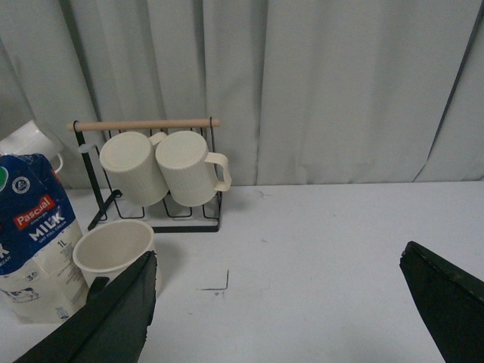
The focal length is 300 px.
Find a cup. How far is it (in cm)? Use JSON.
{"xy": [185, 162], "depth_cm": 41.7}
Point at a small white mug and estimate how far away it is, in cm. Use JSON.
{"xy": [108, 249], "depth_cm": 41.0}
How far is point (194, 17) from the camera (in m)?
0.440
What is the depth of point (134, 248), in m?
0.422
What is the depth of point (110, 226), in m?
0.404
